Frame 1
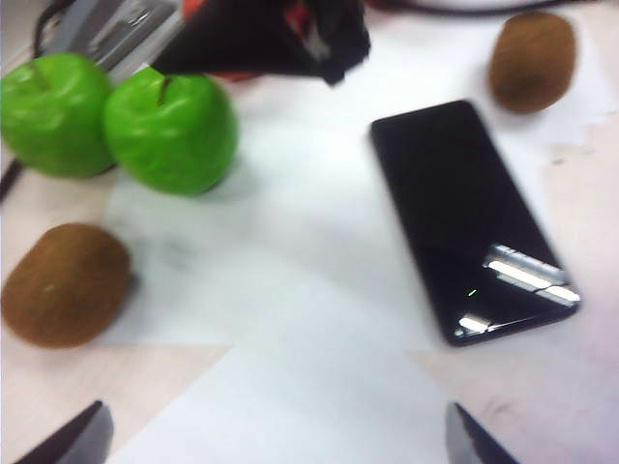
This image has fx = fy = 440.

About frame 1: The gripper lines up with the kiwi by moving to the left.
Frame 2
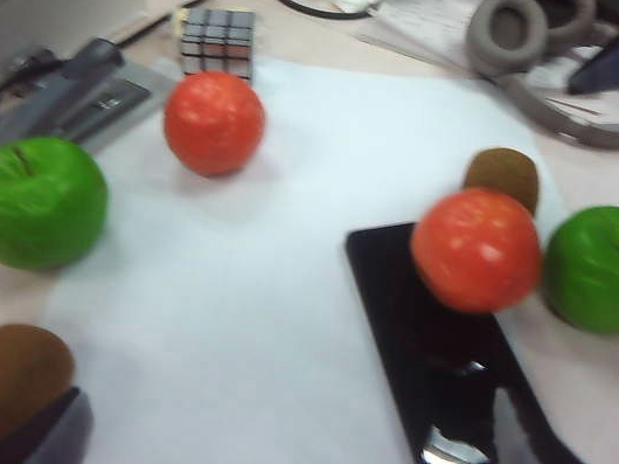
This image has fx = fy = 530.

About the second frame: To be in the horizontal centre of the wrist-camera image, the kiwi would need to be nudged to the left.
